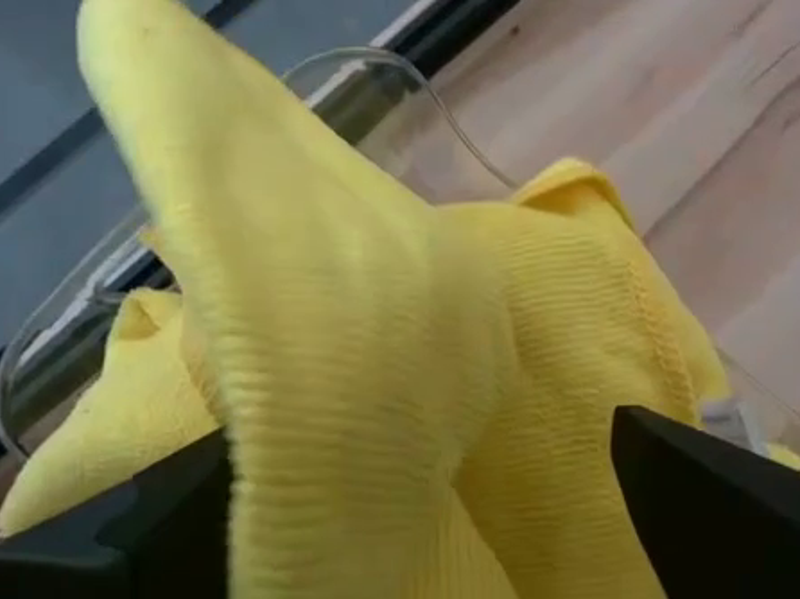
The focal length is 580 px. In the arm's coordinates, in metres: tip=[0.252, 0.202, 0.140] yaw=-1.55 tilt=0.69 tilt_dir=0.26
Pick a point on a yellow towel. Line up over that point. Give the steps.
Yellow towel: at (409, 359)
Where the gripper would land: (449, 429)
Gap right in the picture ~ -0.004 m
Gap up in the picture ~ 0.009 m
Picture right, in the arm's axes = (cos(yaw), sin(yaw)) = (cos(-1.55), sin(-1.55)) = (0.021, -1.000)
Picture up, in the arm's axes = (-sin(yaw), cos(yaw)) = (1.000, 0.021)
Move = gap right * picture right + gap up * picture up = -0.004 * (0.021, -1.000) + 0.009 * (1.000, 0.021) = (0.009, 0.004) m
Goal = tip + move = (0.252, 0.202) + (0.009, 0.004) = (0.261, 0.206) m
Distance to move = sqrt(0.009**2 + 0.004**2) = 0.010 m
Lined up before moving (within 0.02 m)? 0.010 < 0.02, so yes
